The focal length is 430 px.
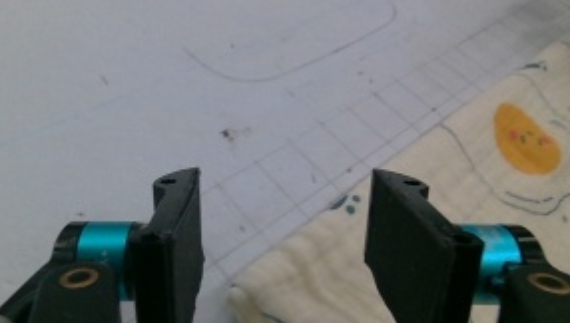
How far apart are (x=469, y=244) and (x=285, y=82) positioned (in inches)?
5.85

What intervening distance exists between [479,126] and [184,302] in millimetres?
166

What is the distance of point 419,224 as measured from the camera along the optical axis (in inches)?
3.19

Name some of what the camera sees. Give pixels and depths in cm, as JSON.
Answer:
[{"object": "cloth", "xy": [519, 204], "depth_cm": 19.3}]

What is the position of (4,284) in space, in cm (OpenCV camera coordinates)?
(-8.3, 3.6, 11.8)

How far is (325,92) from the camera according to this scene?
0.691ft

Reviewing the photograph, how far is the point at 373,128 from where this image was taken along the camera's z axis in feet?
0.669

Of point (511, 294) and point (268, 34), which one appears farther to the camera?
point (268, 34)

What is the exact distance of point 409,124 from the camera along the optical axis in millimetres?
212

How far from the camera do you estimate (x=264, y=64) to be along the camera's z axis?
8.36 inches

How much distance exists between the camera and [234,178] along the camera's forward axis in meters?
0.165

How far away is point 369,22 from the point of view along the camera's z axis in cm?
26.1

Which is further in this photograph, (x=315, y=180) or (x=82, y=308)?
(x=315, y=180)

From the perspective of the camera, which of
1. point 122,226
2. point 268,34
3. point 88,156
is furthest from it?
point 268,34

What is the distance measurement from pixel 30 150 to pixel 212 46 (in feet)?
0.324

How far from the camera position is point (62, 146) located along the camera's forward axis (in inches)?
6.02

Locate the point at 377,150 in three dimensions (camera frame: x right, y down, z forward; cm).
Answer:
(4.0, -0.5, 19.6)

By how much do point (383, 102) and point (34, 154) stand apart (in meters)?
0.156
